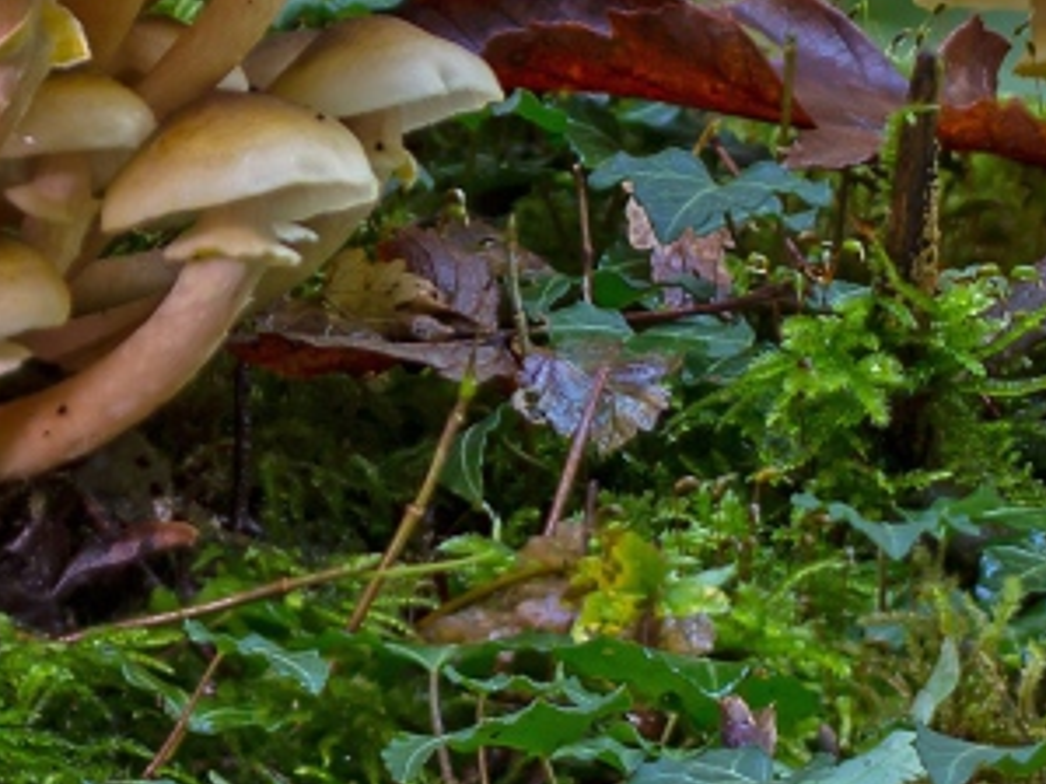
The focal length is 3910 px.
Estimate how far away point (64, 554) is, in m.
0.52
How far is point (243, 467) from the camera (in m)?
0.53
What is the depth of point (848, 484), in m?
0.51
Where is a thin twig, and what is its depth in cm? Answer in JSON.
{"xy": [418, 502], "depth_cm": 48.5}
